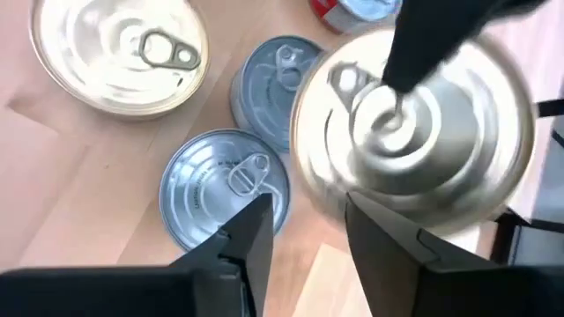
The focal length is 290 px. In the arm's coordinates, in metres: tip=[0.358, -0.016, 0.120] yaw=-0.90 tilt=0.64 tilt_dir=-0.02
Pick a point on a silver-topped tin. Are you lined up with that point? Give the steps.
Silver-topped tin: pixel (86, 32)
Spot straight below the gripper: (237, 201)
Gap right in the picture ≈ -0.089 m
Gap up in the picture ≈ 0.089 m
Picture right, in the arm's axes = (cos(yaw), sin(yaw)) = (cos(-0.90), sin(-0.90)) = (0.622, -0.783)
Picture up, in the arm's axes = (-sin(yaw), cos(yaw)) = (0.783, 0.622)
Move = gap right × picture right + gap up × picture up = -0.089 × (0.622, -0.783) + 0.089 × (0.783, 0.622) = (0.014, 0.125) m
Goal = tip + move = (0.358, -0.016) + (0.014, 0.125) = (0.372, 0.109) m
Distance to move = √(0.014² + 0.125²) = 0.126 m
Lined up (within 0.02 m)? 0.126 ≥ 0.02, so no
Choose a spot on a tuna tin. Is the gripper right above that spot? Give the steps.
Tuna tin: pixel (349, 16)
Spot straight below the gripper: (237, 201)
Gap right in the picture ≈ 0.093 m
Gap up in the picture ≈ 0.156 m
Picture right, in the arm's axes = (cos(yaw), sin(yaw)) = (cos(-0.90), sin(-0.90)) = (0.622, -0.783)
Picture up, in the arm's axes = (-sin(yaw), cos(yaw)) = (0.783, 0.622)
Move = gap right × picture right + gap up × picture up = 0.093 × (0.622, -0.783) + 0.156 × (0.783, 0.622) = (0.180, 0.024) m
Goal = tip + move = (0.358, -0.016) + (0.180, 0.024) = (0.538, 0.008) m
Distance to move = √(0.180² + 0.024²) = 0.182 m
Lined up (within 0.02 m)? 0.182 ≥ 0.02, so no
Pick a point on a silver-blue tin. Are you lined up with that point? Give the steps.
Silver-blue tin: pixel (226, 168)
Spot straight below the gripper: (237, 201)
Gap right in the picture ≈ -0.009 m
Gap up in the picture ≈ 0.021 m
Picture right, in the arm's axes = (cos(yaw), sin(yaw)) = (cos(-0.90), sin(-0.90)) = (0.622, -0.783)
Picture up, in the arm's axes = (-sin(yaw), cos(yaw)) = (0.783, 0.622)
Move = gap right × picture right + gap up × picture up = -0.009 × (0.622, -0.783) + 0.021 × (0.783, 0.622) = (0.011, 0.020) m
Goal = tip + move = (0.358, -0.016) + (0.011, 0.020) = (0.369, 0.004) m
Distance to move = √(0.011² + 0.020²) = 0.023 m
Lined up (within 0.02 m)? 0.023 ≥ 0.02, so no
